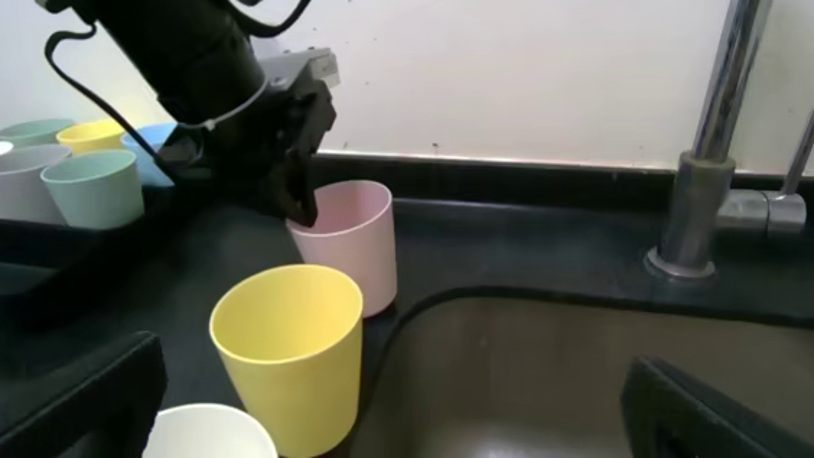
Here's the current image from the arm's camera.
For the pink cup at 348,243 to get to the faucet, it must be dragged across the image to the right.
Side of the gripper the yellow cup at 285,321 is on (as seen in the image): left
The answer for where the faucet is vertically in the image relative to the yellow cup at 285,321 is up.
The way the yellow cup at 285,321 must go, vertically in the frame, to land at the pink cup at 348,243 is up.
